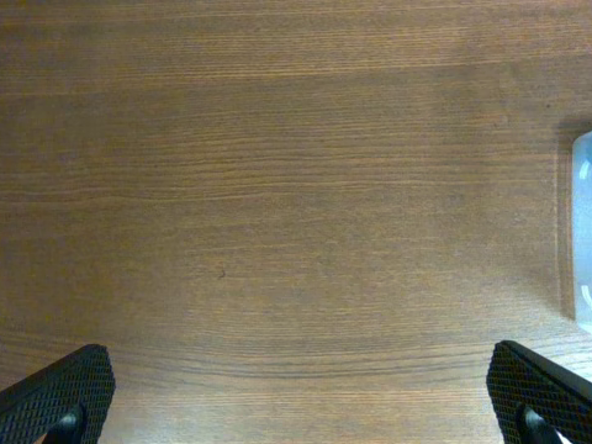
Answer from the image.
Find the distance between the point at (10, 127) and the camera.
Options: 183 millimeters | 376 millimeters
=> 376 millimeters
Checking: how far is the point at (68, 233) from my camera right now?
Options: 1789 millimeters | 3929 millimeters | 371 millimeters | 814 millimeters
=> 371 millimeters
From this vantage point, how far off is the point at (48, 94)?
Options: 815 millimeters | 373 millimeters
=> 373 millimeters
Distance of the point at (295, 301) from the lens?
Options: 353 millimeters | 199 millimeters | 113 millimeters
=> 353 millimeters
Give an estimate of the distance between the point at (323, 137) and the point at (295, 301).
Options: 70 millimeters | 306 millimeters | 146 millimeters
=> 146 millimeters
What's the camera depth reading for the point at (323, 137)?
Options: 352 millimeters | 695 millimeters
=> 352 millimeters
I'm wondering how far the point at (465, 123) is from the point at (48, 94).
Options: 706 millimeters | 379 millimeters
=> 379 millimeters
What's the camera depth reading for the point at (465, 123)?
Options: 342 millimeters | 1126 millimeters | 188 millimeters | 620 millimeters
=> 342 millimeters
